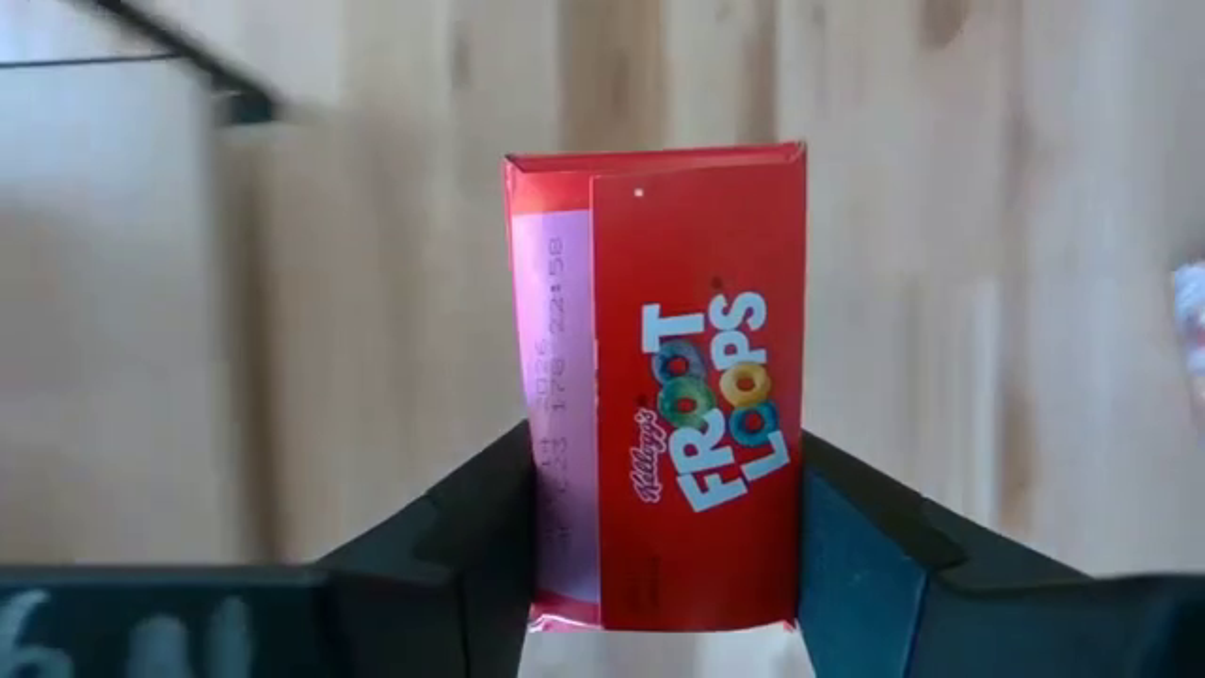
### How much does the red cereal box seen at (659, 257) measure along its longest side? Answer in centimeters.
Approx. 6.5 centimeters

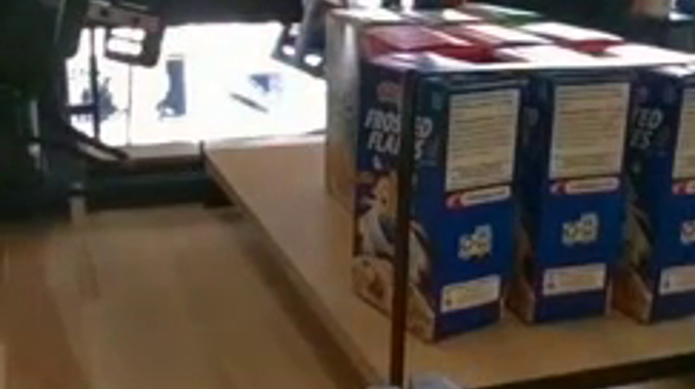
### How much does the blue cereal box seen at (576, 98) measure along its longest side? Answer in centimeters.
Approx. 11.8 centimeters

